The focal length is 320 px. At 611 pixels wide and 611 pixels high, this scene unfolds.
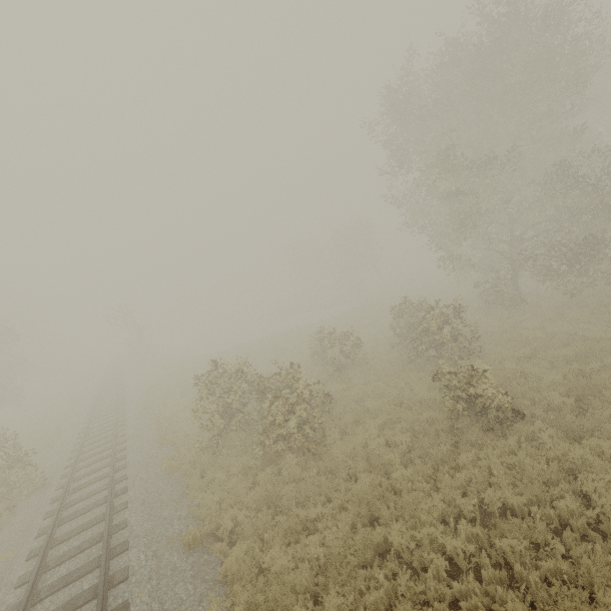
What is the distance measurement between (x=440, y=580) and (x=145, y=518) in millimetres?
7833

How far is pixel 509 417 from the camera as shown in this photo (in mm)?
9136

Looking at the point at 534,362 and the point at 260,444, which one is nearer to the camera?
the point at 260,444

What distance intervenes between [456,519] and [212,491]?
7.04m

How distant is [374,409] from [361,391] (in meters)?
1.49

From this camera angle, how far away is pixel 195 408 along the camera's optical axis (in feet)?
38.5

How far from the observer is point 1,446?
41.5 feet

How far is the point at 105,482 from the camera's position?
11.6 m

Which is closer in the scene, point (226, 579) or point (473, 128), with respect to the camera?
point (226, 579)

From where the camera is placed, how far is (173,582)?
669 cm

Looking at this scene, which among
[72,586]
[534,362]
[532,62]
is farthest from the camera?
[532,62]

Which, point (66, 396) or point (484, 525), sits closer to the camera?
point (484, 525)

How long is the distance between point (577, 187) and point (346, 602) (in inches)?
817

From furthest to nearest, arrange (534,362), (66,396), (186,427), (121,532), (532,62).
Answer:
(66,396) → (532,62) → (186,427) → (534,362) → (121,532)

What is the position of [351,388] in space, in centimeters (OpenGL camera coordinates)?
(215, -391, -1477)

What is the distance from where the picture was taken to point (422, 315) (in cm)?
1496

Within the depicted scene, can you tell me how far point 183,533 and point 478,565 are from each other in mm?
6849

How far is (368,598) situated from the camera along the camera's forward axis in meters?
5.55

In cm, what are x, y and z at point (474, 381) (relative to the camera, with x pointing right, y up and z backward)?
(507, -231, -956)

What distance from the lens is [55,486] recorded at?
1239 centimetres

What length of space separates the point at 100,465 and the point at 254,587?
10.0 meters
